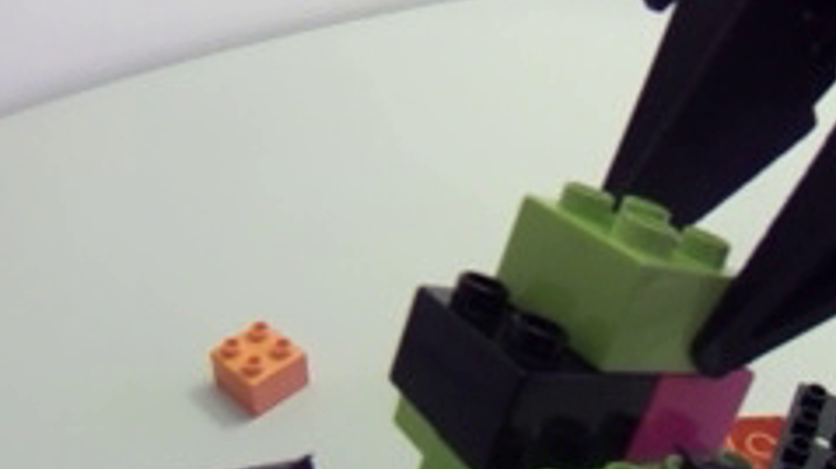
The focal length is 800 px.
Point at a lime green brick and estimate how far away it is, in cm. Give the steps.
Pixel: (603, 271)
Endpoints: (513, 236), (705, 319)
Apparent span = √((705 - 513)² + (319 - 236)²) = 209 px
Real span ≈ 3.5 cm
Distance = focal length × real span / apparent span = 800 × 3.5 / 209 = 13.4 cm
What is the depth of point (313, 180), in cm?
49.9
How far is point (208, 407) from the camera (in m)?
0.330
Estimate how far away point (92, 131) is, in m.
0.537
